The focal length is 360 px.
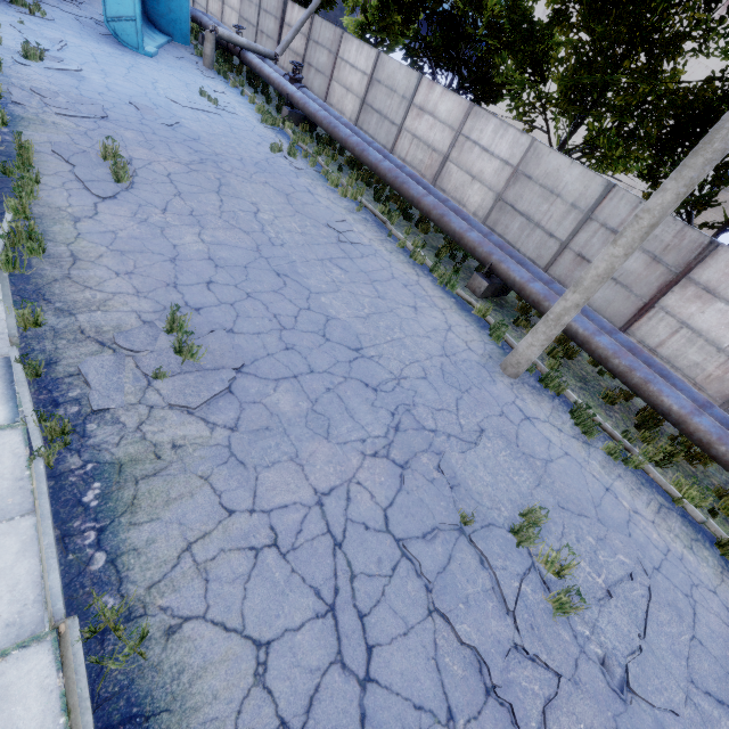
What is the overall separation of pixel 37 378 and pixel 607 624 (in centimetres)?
737

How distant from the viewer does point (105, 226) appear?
635 centimetres

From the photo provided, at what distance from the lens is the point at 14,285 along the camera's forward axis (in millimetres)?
4785

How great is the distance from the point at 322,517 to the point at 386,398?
2.34 metres

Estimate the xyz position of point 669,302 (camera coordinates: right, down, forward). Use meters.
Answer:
(8.02, -1.63, 9.59)

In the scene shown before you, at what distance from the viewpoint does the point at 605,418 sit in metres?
8.32

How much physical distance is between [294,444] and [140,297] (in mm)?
3291

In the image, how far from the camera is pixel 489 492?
5.37 m

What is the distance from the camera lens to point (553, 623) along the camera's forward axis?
170 inches

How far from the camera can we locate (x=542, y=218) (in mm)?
11516

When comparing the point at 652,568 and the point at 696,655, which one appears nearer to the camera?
the point at 696,655

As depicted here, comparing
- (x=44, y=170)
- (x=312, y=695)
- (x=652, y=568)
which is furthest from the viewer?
(x=44, y=170)

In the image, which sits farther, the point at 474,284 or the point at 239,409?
the point at 474,284

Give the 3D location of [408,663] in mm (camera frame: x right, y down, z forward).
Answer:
(419, 2860, 3486)

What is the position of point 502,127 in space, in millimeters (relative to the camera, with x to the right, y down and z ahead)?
(4580, -7859, 12062)

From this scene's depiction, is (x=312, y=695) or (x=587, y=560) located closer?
(x=312, y=695)

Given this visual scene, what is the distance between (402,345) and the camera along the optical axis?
7262mm

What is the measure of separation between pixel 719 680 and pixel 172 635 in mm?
6576

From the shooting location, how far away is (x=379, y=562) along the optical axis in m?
4.06

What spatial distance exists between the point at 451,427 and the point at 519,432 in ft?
5.12

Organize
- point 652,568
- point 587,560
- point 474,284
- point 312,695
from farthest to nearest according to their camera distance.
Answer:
point 474,284 → point 652,568 → point 587,560 → point 312,695

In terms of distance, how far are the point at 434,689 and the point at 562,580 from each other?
236cm

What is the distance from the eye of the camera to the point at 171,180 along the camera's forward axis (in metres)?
8.41
